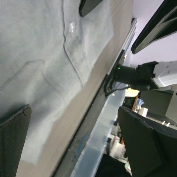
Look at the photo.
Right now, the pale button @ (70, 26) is 10.6 cm from the gripper tips.
